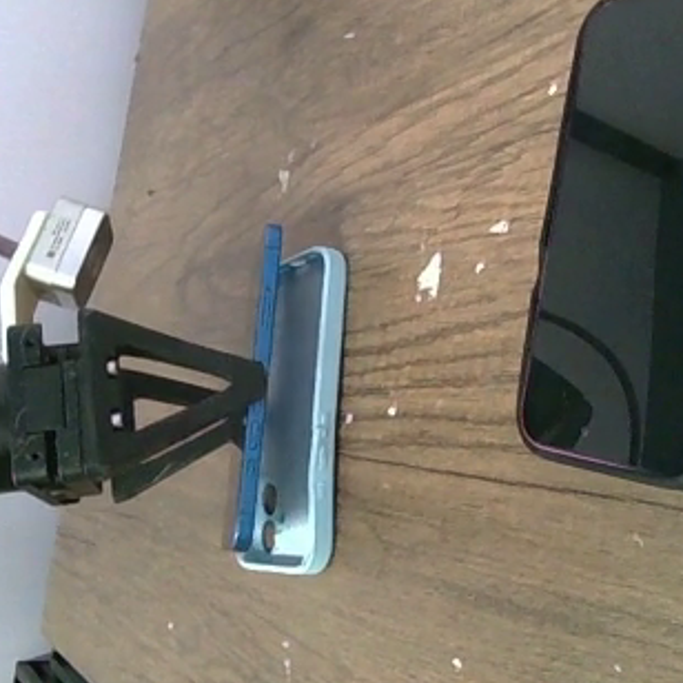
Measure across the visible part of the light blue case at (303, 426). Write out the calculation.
True size ≈ 14.9 cm
Endpoints: (282, 570), (330, 250)
Apparent size = √((330 − 282)² + (570 − 250)²) = 324 px
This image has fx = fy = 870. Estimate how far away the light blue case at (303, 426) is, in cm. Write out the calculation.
Distance from the camera = focal length × true size ÷ apparent size = 870 × 14.9 ÷ 324 = 40.0 cm
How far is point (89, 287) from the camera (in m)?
0.398
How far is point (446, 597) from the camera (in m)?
0.310
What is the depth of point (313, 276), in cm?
42.1
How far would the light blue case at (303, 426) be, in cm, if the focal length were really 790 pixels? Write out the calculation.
Distance from the camera = focal length × true size ÷ apparent size = 790 × 14.9 ÷ 324 = 36.3 cm
